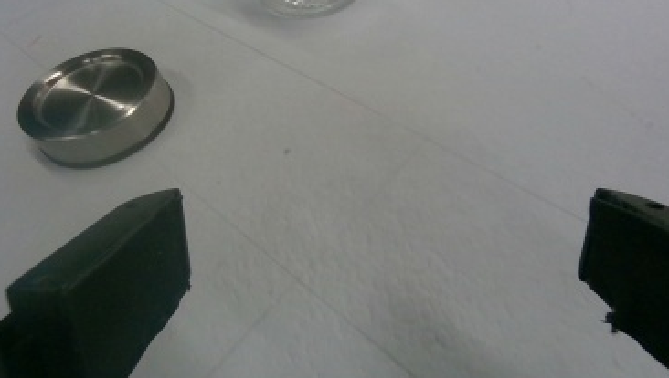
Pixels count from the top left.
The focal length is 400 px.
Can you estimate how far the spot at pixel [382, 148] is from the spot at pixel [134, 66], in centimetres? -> 14.4 centimetres.
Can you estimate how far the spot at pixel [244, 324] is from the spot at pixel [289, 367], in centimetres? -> 2.5 centimetres.
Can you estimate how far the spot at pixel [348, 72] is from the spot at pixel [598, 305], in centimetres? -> 16.7 centimetres.
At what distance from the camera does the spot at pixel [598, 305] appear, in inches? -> 5.7 inches.
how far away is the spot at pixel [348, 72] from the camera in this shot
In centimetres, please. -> 23.0 centimetres.
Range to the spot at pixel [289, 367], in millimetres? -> 144 millimetres.
